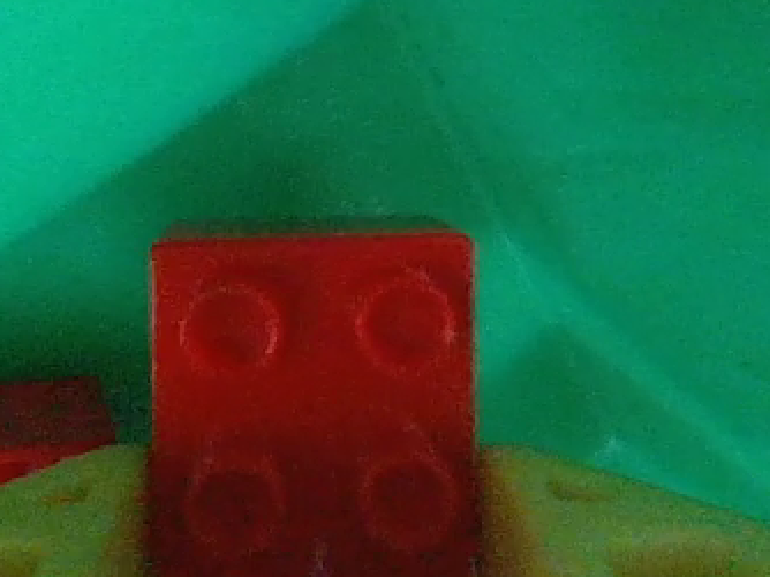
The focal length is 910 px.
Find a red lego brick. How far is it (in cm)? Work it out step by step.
Location: (312, 467)
Opposite edges: (148, 466), (473, 466)
Size in the image = 473 - 148 = 325 px
Real size ≈ 3.1 cm
Depth = focal length × real size / size in the image = 910 × 3.1 / 325 = 8.7 cm
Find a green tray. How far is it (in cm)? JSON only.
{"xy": [718, 56], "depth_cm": 7.3}
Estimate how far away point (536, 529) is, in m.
0.07
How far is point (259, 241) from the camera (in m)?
0.09
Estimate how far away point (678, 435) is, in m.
0.12
